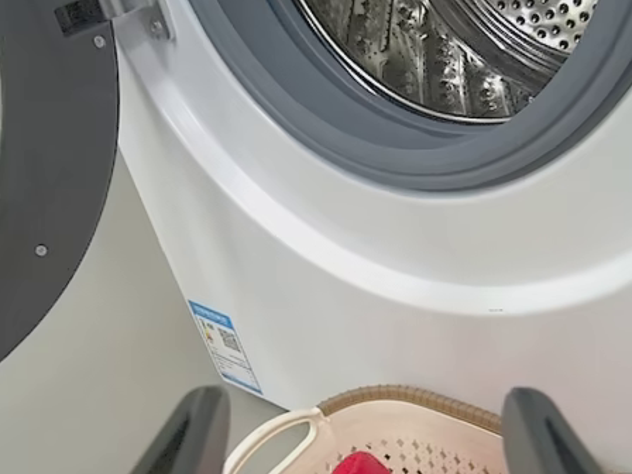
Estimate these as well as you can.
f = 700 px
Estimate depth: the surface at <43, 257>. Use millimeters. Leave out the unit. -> 541
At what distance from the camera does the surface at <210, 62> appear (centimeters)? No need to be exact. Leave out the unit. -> 53
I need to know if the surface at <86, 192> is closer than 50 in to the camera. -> yep
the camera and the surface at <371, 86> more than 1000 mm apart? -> nope
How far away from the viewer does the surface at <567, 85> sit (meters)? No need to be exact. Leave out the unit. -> 0.35
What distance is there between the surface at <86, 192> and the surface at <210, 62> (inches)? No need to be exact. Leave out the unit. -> 5
